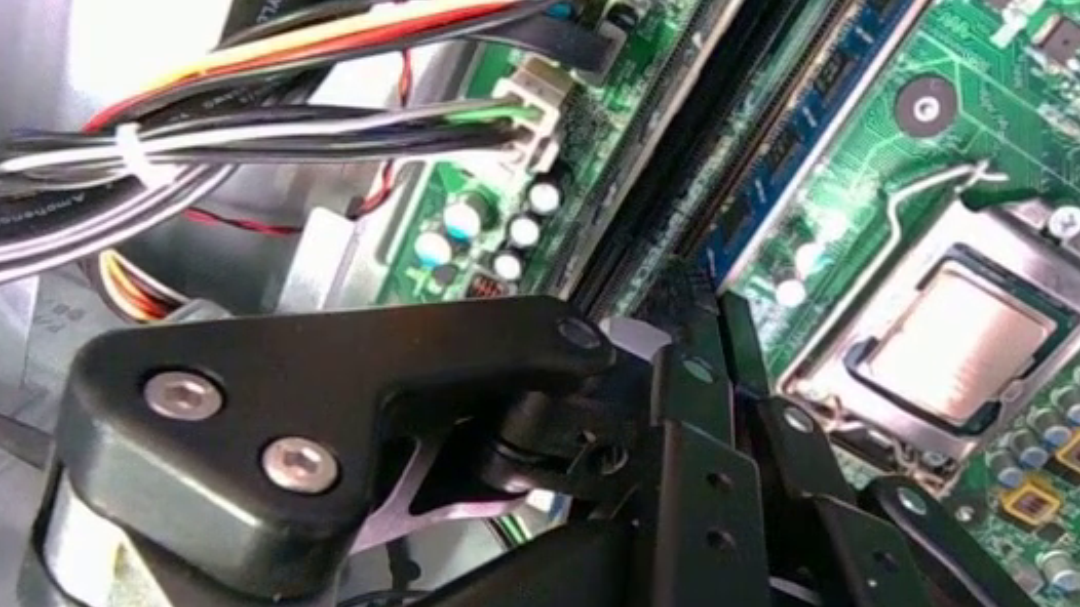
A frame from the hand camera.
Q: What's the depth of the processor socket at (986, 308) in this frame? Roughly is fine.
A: Maybe 17 cm.
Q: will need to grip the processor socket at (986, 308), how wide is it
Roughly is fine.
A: Around 6 cm across.
